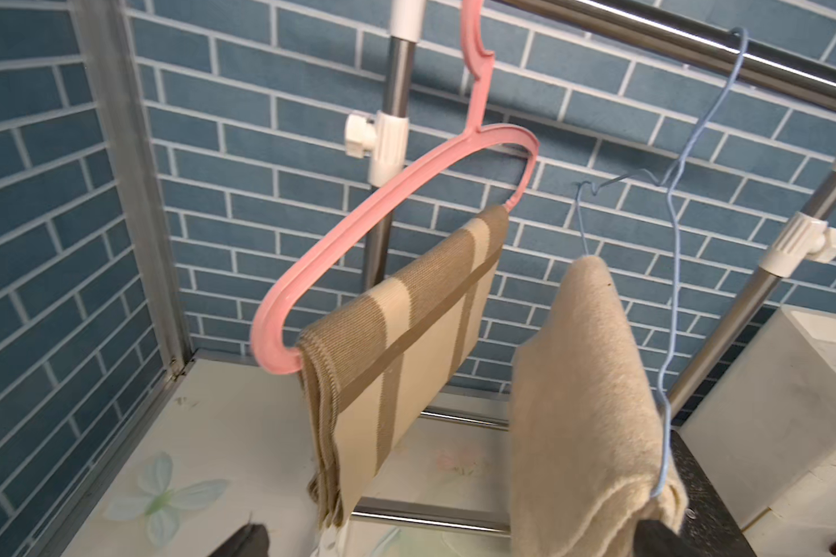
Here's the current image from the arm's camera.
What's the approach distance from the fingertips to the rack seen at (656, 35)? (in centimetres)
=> 25.4 centimetres more.
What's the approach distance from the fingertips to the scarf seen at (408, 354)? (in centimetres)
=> 22.8 centimetres more.
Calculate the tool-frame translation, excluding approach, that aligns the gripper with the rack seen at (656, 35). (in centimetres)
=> To line the gripper up with the rack seen at (656, 35) in its own frame, it should move 14.2 centimetres to the right and 12.9 centimetres up.
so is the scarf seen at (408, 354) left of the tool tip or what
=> Yep
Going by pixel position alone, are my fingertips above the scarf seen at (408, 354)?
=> Nope.
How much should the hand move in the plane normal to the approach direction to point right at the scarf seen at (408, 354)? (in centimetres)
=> Move the gripper 3.8 centimetres to the left and 10.0 centimetres down.
